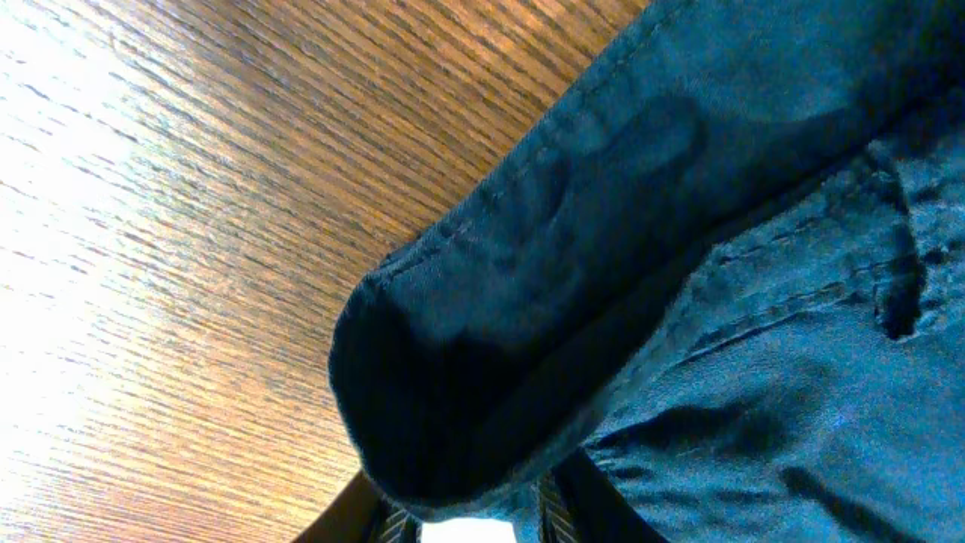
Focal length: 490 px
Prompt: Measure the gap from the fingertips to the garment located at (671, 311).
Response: Roughly 4.4 centimeters.

